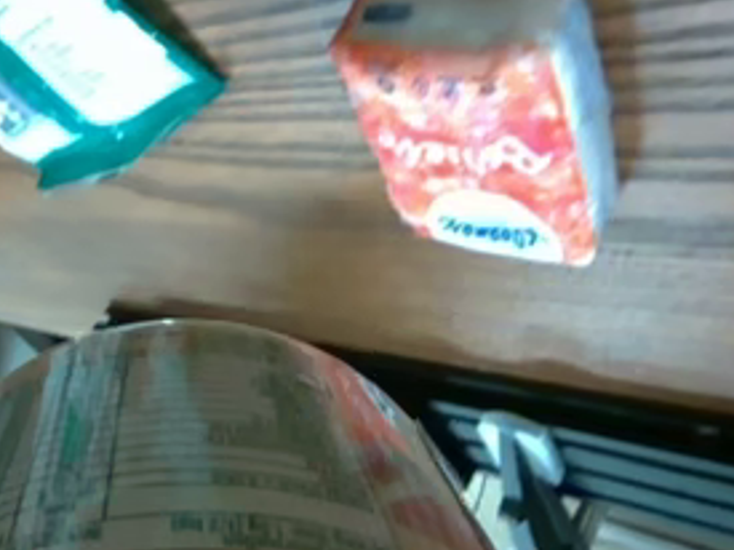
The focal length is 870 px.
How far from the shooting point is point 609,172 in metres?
0.231

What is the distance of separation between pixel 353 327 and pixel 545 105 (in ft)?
0.661

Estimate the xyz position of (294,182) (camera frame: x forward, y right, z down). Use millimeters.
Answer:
(313, -27, -33)

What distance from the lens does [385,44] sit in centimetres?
20.6

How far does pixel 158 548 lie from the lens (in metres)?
0.063

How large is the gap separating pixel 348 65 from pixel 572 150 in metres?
0.054

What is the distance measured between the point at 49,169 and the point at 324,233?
0.423 ft

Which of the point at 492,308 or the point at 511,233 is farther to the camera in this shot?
the point at 492,308

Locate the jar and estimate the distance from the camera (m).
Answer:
(180, 508), 0.067 m

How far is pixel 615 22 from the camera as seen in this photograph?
20.4 centimetres

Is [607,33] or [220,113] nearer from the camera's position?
[607,33]

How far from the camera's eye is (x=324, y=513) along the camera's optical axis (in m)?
0.071

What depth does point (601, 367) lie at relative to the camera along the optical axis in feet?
1.046

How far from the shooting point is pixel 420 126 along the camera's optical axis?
215 millimetres

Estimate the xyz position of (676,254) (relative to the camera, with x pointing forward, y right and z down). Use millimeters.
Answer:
(256, 82, -5)

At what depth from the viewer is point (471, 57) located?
0.641ft

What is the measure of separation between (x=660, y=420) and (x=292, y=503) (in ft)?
0.895

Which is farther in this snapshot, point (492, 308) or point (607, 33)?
point (492, 308)
